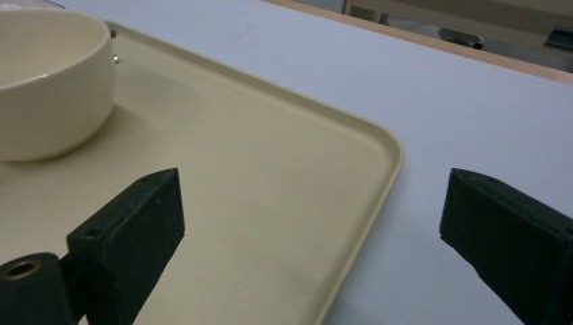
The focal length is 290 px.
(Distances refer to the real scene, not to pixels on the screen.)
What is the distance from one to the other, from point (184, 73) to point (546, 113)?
34.0 centimetres

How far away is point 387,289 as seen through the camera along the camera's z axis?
148 millimetres

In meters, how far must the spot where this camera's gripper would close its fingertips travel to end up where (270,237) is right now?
0.065

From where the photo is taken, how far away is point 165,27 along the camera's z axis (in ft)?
1.198

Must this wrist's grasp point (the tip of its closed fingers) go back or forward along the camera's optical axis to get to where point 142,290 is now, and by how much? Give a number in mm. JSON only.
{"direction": "back", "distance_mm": 43}

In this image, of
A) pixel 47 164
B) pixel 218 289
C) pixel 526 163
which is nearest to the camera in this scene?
pixel 218 289

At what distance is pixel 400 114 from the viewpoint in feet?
0.842

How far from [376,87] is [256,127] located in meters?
0.133

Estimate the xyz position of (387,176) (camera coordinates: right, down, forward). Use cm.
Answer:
(6.8, 1.0, 19.6)

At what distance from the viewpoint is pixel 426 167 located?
211 mm

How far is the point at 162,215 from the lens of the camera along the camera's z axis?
3.10 inches

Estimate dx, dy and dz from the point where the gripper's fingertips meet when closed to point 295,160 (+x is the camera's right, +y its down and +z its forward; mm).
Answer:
(-2, -8, 95)

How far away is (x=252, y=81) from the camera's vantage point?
266 millimetres

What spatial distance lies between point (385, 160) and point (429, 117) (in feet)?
0.261

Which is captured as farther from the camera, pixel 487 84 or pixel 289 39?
pixel 289 39

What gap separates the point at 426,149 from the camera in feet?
0.739

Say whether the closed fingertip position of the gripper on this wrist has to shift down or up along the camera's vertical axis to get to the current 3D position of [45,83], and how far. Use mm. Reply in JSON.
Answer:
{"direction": "up", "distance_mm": 47}

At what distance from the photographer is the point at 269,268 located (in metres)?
0.151

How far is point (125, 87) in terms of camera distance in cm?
26.2

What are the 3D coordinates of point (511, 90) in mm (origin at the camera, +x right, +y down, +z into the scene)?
(229, -73, 296)

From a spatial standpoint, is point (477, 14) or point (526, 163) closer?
point (526, 163)

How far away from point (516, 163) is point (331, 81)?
16.7cm

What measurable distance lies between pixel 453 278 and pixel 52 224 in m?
0.221

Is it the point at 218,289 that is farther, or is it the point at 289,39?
the point at 289,39

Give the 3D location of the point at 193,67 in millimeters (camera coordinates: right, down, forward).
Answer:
(-91, -94, 291)

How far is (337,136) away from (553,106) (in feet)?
0.729

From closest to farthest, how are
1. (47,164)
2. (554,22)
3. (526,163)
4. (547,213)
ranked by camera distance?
(547,213) < (47,164) < (526,163) < (554,22)
